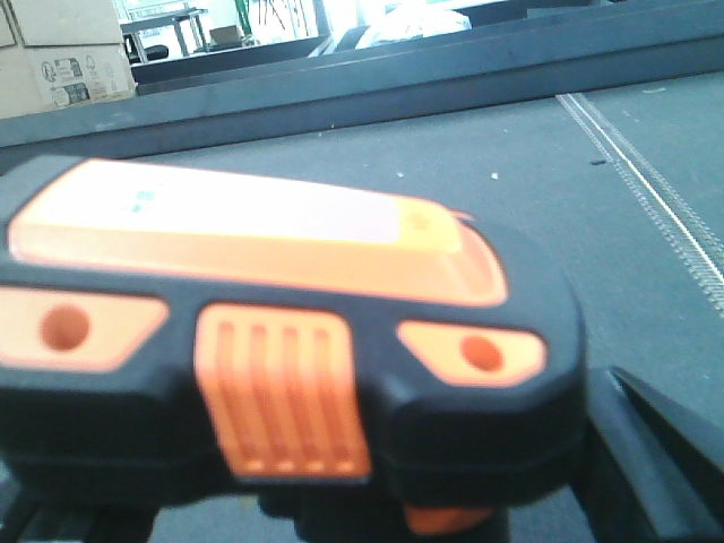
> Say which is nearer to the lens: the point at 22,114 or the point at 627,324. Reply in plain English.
Going with the point at 627,324.
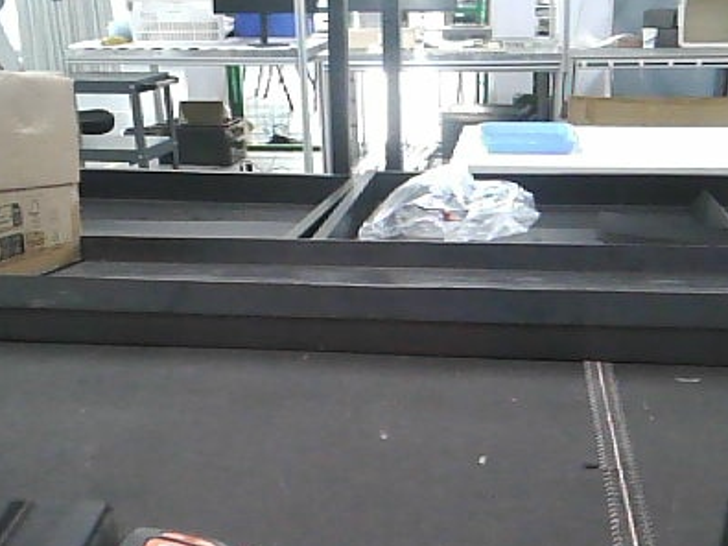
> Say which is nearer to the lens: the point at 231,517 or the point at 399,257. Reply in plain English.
Going with the point at 231,517.
